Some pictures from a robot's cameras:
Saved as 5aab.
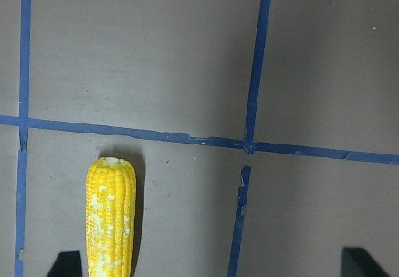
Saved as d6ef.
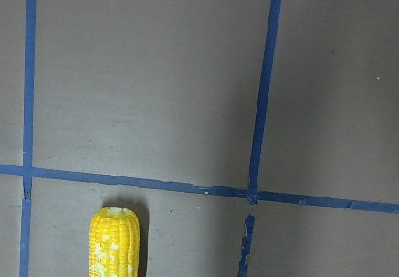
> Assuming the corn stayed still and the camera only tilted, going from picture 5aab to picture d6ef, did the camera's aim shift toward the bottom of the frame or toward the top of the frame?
Toward the top of the frame
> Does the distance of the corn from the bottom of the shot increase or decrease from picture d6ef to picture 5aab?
Increase
